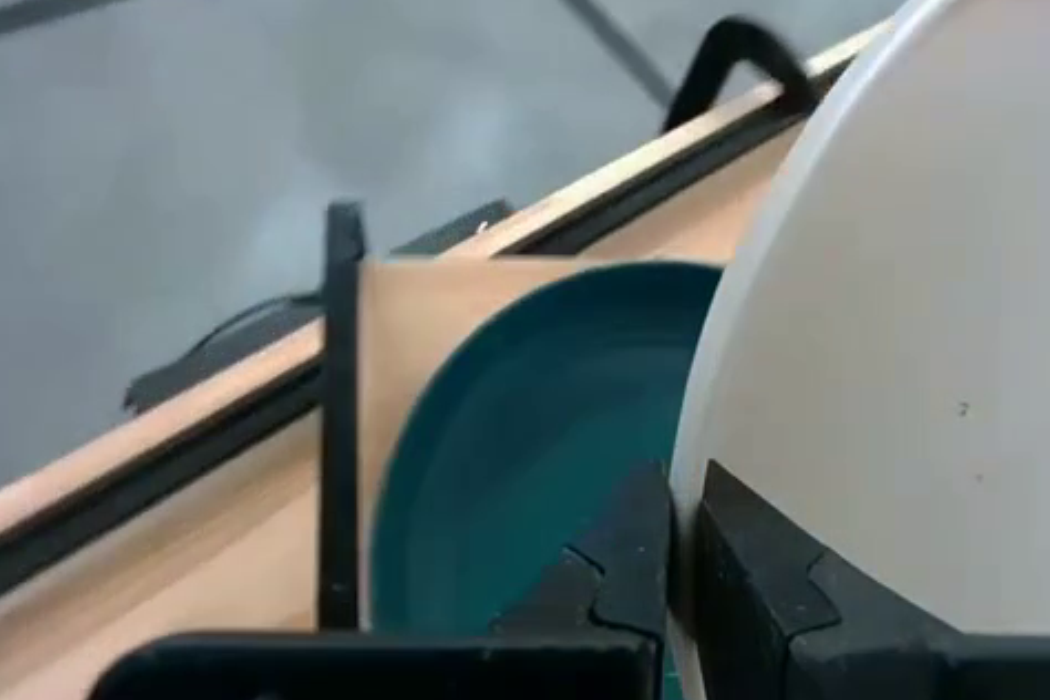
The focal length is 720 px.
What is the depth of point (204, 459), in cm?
35.1
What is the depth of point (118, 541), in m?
0.336
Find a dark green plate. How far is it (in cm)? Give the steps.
Pixel: (546, 415)
Endpoints: (370, 577), (715, 269)
Apparent size = √((715 − 370)² + (577 − 269)²) = 462 px
Real size ≈ 14.6 cm
Depth = focal length × real size ÷ apparent size = 720 × 14.6 ÷ 462 = 22.8 cm
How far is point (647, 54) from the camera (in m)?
1.646
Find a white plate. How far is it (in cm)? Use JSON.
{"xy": [1006, 371], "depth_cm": 12.3}
